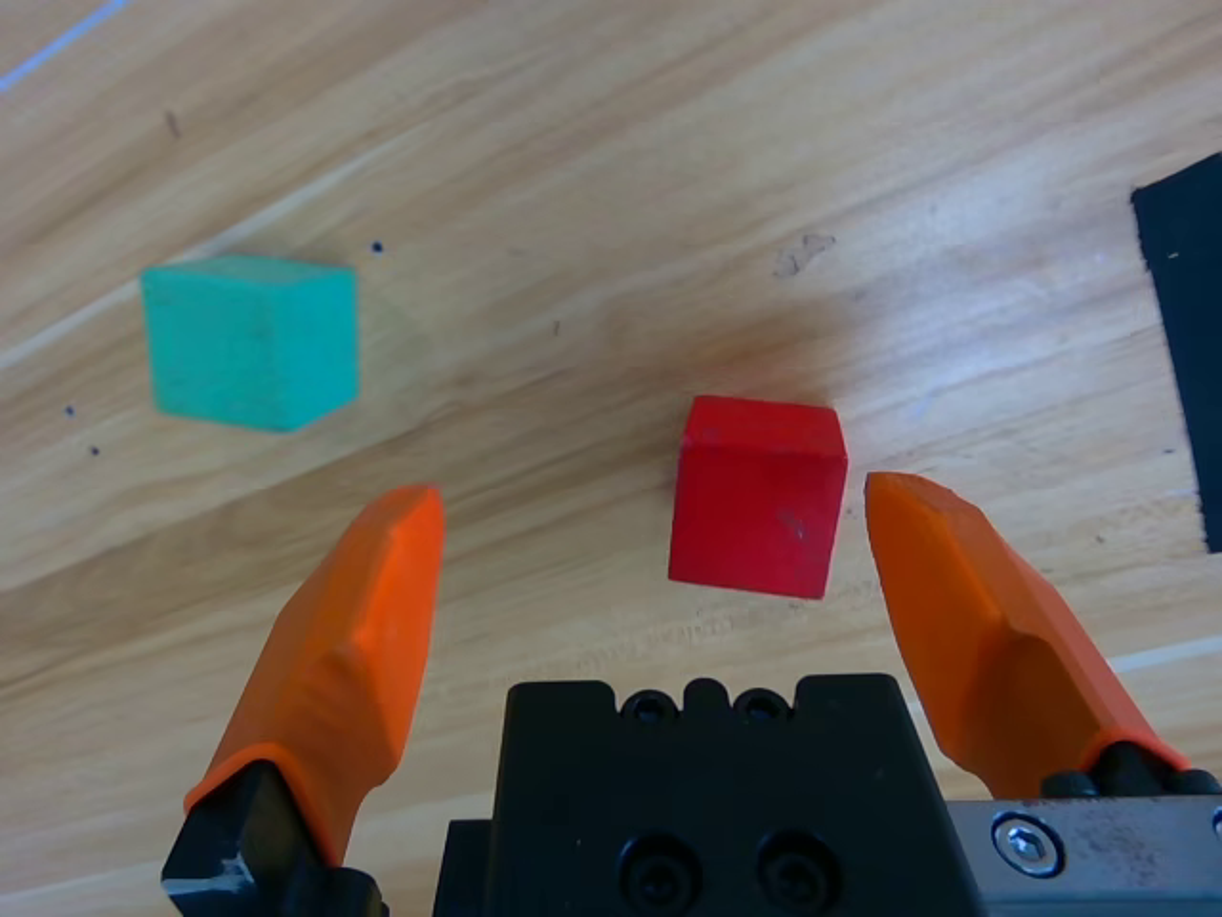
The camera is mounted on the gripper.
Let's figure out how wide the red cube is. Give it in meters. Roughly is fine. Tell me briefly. Maybe 0.04 m.
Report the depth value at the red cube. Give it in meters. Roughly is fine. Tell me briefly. Close to 0.18 m.
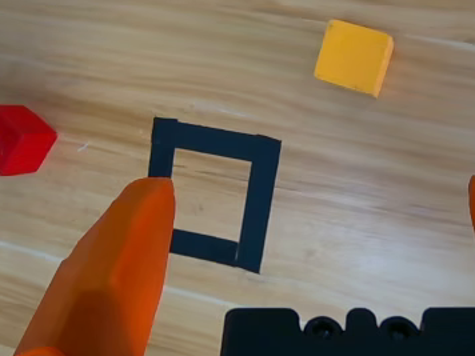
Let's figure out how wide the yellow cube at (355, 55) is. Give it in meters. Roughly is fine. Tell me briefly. Maybe 0.04 m.
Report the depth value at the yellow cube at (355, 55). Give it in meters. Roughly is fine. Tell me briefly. Close to 0.33 m.
